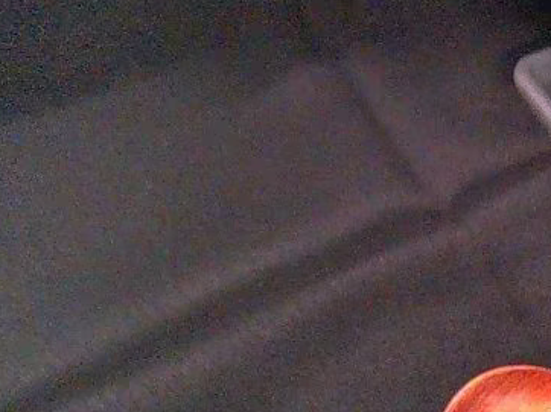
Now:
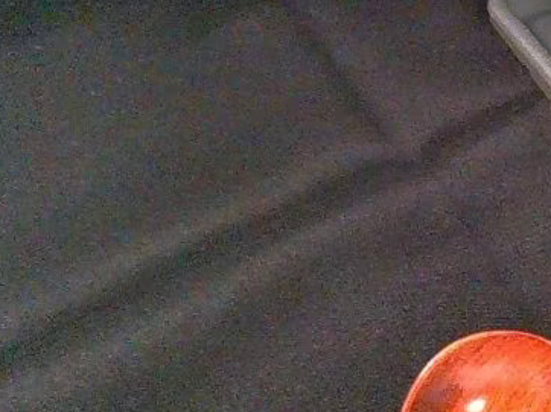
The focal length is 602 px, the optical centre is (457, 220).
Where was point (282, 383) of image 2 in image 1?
[328, 405]
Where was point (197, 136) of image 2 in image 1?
[255, 183]
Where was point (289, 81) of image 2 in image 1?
[337, 136]
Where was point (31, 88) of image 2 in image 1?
[111, 136]
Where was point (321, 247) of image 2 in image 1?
[364, 285]
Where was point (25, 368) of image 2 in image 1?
[107, 384]
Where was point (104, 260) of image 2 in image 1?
[174, 291]
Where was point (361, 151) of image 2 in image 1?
[399, 200]
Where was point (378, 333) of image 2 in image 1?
[412, 364]
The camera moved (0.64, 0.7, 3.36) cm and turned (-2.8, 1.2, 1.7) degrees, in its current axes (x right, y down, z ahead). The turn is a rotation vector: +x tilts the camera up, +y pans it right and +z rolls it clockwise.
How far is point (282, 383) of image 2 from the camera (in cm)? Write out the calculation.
In image 1: (328, 405)
Lens distortion: small
With the camera's turn undone = (328, 405) rotated by (2.8, -1.2, -1.7) degrees = (322, 378)
Parallax in x = 322 - 282 = 40 px
Pixels from centre = 322 - 457 = -135 px
Depth = (focal length × move right - pixels from centre × move ahead) / parallax = (602 × 0.64 - (-135) × 3.36) / 40 = (385.28 - (-453.6)) / 40 = 838.88 / 40 = 21.0 cm
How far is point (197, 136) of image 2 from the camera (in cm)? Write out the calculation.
In image 1: (255, 183)
Lens distortion: small
With the camera's turn undone = (255, 183) rotated by (2.8, -1.2, -1.7) degrees = (239, 159)
Parallax in x = 239 - 197 = 42 px
Pixels from centre = 239 - 457 = -218 px
Depth = (focal length × move right - pixels from centre × move ahead) / parallax = (602 × 0.64 - (-218) × 3.36) / 42 = (385.28 - (-732.48)) / 42 = 1117.76 / 42 = 26.6 cm
